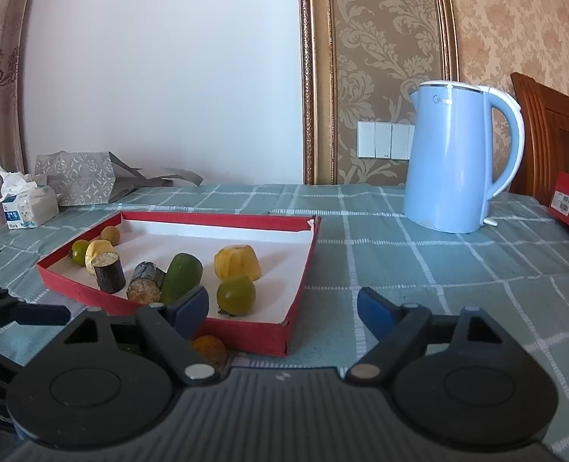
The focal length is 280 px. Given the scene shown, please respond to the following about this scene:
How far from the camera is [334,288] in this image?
0.280 m

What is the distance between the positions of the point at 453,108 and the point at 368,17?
1.291 ft

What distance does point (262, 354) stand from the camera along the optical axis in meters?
0.198

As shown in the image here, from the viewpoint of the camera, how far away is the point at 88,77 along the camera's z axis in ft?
2.351

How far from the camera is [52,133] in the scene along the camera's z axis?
80.8 cm

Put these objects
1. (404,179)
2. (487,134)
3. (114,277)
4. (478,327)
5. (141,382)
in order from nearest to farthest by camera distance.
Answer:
(141,382) < (478,327) < (114,277) < (487,134) < (404,179)

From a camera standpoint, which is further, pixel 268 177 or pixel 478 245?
pixel 268 177

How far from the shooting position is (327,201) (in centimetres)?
52.7

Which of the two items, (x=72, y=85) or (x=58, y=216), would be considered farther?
(x=72, y=85)

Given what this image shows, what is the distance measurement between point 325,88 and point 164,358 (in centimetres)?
66.9

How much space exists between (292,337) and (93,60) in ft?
3.527

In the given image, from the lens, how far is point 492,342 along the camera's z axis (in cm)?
6.4

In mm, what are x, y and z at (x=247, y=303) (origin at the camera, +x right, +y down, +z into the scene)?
(-31, 61, 231)

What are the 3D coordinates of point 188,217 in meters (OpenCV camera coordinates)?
(-0.136, -0.019, 0.387)

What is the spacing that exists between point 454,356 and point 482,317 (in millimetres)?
27

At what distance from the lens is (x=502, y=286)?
0.248m

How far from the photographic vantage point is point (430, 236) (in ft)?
1.248

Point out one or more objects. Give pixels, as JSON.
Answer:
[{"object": "tissue pack", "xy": [28, 207]}]
